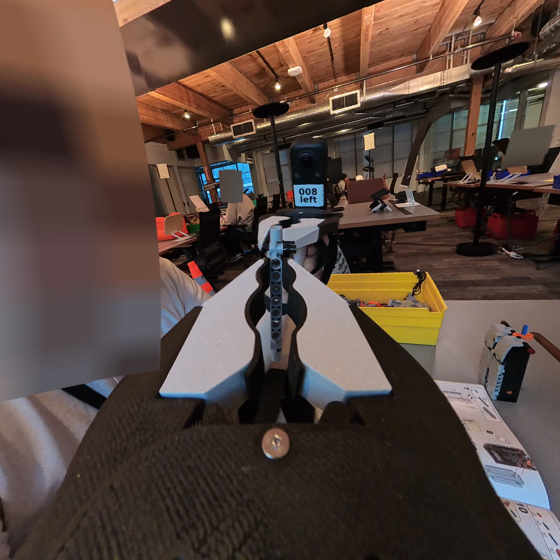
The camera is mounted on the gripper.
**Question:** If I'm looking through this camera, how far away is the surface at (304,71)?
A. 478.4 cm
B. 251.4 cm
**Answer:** A

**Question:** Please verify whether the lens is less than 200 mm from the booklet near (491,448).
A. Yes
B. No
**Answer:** B

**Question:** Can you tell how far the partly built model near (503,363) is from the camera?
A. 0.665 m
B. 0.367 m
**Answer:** B

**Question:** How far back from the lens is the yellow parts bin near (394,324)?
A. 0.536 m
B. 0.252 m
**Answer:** A

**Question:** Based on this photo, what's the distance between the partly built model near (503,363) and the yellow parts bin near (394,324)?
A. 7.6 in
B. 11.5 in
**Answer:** A

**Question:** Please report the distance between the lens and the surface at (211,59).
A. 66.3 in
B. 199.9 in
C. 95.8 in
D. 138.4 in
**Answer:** C

